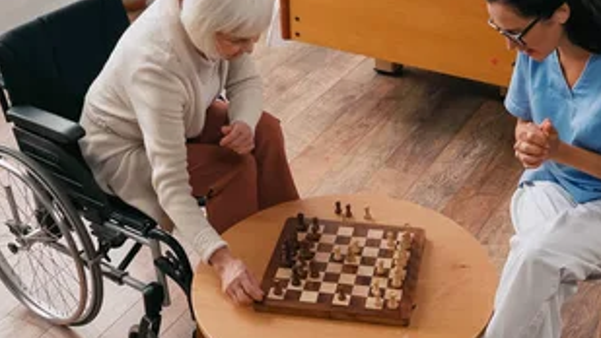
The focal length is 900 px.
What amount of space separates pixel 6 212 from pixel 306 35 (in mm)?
1160

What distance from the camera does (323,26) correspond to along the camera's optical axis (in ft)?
10.2

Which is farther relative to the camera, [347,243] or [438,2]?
[438,2]

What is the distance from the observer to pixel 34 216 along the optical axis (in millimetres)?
2132

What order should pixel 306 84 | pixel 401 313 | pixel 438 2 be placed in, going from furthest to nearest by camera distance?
1. pixel 306 84
2. pixel 438 2
3. pixel 401 313

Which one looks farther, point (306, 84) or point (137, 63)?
point (306, 84)

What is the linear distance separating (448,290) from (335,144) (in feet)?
4.46

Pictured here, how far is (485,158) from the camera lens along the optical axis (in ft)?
9.57

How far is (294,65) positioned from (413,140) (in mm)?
722

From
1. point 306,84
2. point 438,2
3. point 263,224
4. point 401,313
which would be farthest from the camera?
point 306,84

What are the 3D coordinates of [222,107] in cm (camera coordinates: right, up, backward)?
(-18, 14, -214)

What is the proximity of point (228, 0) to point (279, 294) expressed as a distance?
56 cm

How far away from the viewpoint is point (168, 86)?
5.94 feet

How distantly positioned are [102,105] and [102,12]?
332mm

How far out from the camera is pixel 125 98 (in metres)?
1.89

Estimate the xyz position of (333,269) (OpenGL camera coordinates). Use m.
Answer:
(0.06, -0.20, -1.75)

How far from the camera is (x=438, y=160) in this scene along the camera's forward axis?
9.58 ft

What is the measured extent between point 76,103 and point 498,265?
3.89 ft

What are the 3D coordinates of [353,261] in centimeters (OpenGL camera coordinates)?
(10, -18, -176)

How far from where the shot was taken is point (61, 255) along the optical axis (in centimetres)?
254

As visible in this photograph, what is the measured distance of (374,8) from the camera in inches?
116

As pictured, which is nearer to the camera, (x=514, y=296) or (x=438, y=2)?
(x=514, y=296)

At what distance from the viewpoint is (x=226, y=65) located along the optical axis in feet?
6.78
